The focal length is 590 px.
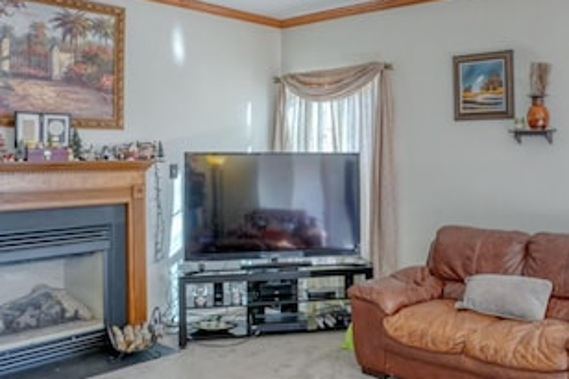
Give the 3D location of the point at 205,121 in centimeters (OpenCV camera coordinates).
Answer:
(-66, -61, 530)

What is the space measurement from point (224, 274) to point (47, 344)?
49.1 inches

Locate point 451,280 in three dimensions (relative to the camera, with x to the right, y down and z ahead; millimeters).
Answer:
(1161, 621, 4009)

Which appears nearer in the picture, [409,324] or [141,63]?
[409,324]

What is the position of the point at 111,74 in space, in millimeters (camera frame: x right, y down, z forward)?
(-1276, -878, 4677)

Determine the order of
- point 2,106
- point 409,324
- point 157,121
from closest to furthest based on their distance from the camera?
point 409,324 < point 2,106 < point 157,121

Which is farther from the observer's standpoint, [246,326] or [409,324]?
[246,326]

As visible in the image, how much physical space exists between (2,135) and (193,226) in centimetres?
141

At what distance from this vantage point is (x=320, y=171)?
4.82m

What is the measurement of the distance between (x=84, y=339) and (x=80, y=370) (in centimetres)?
40

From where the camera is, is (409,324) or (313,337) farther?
(313,337)

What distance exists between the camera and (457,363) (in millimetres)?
3242

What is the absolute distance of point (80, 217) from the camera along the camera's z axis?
4516mm

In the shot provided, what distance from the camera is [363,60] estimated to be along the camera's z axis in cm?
515

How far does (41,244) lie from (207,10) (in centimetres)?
232

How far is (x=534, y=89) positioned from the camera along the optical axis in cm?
395

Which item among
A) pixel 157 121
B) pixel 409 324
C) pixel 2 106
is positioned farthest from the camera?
pixel 157 121

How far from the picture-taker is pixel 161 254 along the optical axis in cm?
504

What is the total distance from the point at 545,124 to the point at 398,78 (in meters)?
1.39

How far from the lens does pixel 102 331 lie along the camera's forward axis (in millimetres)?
4656

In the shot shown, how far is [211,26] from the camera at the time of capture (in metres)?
5.30

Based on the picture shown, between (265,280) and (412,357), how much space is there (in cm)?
153

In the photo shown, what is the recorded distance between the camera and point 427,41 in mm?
4679
